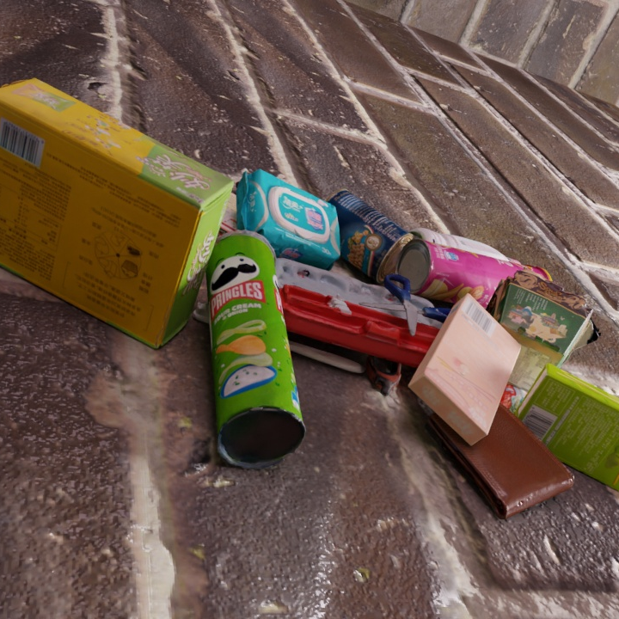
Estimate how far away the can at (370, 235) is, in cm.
99.6
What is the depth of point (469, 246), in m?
1.041
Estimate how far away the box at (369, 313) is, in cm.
84.4
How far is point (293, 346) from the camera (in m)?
0.776
